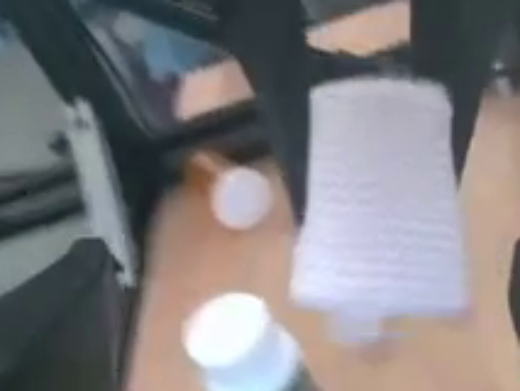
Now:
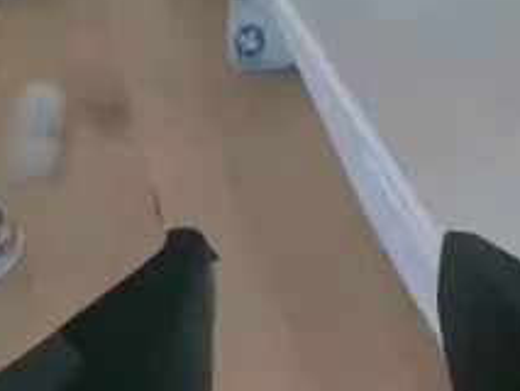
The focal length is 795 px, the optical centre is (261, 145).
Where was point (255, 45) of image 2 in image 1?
out of view
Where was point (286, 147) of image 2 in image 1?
out of view
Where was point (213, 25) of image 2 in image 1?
out of view
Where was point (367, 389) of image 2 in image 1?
out of view
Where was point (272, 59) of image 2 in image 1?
out of view
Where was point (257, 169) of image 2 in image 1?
out of view
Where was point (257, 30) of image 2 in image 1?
out of view
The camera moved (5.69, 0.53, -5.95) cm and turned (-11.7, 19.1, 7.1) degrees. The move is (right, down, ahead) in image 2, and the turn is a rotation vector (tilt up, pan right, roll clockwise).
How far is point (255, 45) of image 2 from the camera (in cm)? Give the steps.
Same point in image 1: out of view, so can't triangulate
Estimated depth ≈ 50.9 cm
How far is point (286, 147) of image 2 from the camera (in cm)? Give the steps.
Same point in image 1: out of view, so can't triangulate
Estimated depth ≈ 49.1 cm
